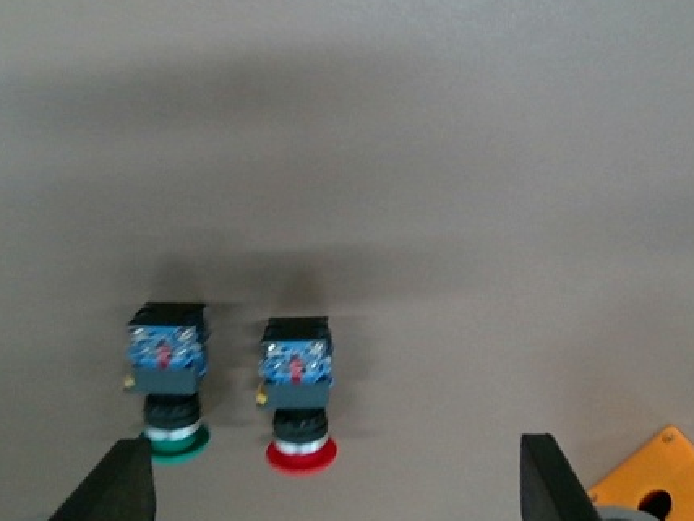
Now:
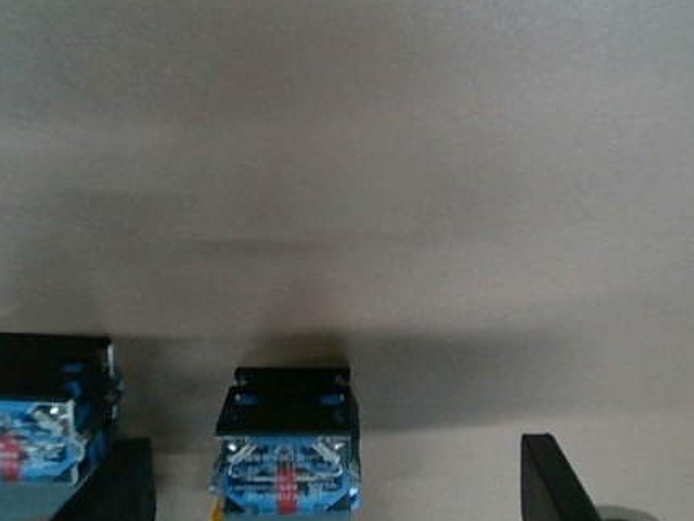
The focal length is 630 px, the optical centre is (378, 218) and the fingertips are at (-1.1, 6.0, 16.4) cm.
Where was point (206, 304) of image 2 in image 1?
[254, 283]
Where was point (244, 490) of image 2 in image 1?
[275, 371]
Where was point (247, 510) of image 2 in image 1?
[276, 382]
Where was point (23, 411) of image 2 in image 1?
[172, 331]
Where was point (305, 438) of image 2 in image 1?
[304, 342]
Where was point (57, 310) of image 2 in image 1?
[179, 289]
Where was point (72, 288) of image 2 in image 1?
[186, 277]
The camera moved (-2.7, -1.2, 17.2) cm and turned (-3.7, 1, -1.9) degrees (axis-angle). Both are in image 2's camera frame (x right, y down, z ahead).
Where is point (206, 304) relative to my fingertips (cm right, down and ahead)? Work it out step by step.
Match in image 1: (254, 283)
Lens distortion: small
With the camera's turn undone = (254, 283) rotated by (3.7, -1, 1.9) degrees = (242, 238)
Parallax in y = 238 - 304 = -66 px
Pixels from centre = 238 - 218 = 20 px
Depth = (focal length * move down - pixels from centre * move ahead) / parallax = (630 * (-1.2) - 20 * 17.2) / (-66) = (-756 - 344) / (-66) = -1100 / (-66) = 16.7 cm
Right of the camera = (x - centre x) * depth / focal length = (206 - 378) * 16.7 / 630 = -4.6 cm
Down from the camera = (y - centre y) * depth / focal length = (304 - 218) * 16.7 / 630 = 2.3 cm
From the fingertips = (right, down, depth) - fingertips = (-4.6, 2.3, 16.7) - (-1.1, 6.0, 16.4) = (-3.5, -3.7, 0.3) cm
If I closed now, would that point be between the fingertips? no
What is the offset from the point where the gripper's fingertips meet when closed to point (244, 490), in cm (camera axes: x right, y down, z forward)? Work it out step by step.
Match in image 1: (275, 371)
Lens distortion: small
With the camera's turn undone = (275, 371) rotated by (3.7, -1, 1.9) degrees = (261, 325)
Parallax in y = 325 - 490 = -165 px
Pixels from centre = 325 - 218 = 107 px
Depth = (focal length * move down - pixels from centre * move ahead) / parallax = (630 * (-1.2) - 107 * 17.2) / (-165) = (-756 - 1840.4) / (-165) = -2596.4 / (-165) = 15.7 cm
Right of the camera = (x - centre x) * depth / focal length = (244 - 378) * 15.7 / 630 = -3.3 cm
Down from the camera = (y - centre y) * depth / focal length = (490 - 218) * 15.7 / 630 = 6.8 cm
From the fingertips = (right, down, depth) - fingertips = (-3.3, 6.8, 15.7) - (-1.1, 6.0, 16.4) = (-2.2, 0.8, -0.7) cm
If I closed now, would that point be between the fingertips? maybe
